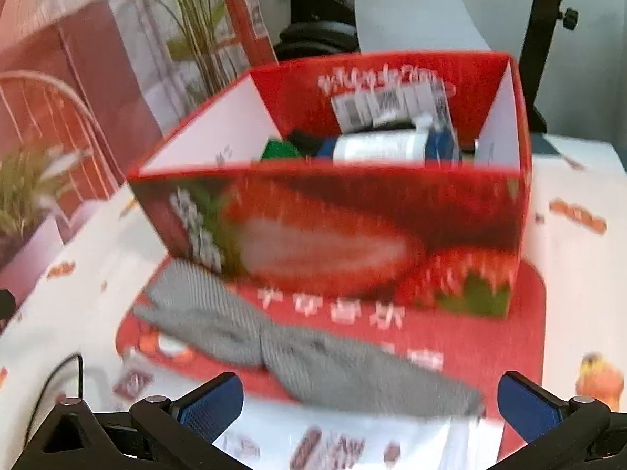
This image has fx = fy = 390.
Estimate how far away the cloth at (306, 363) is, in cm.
27.1
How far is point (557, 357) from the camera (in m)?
0.252
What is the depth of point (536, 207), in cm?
35.6
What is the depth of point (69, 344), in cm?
33.8
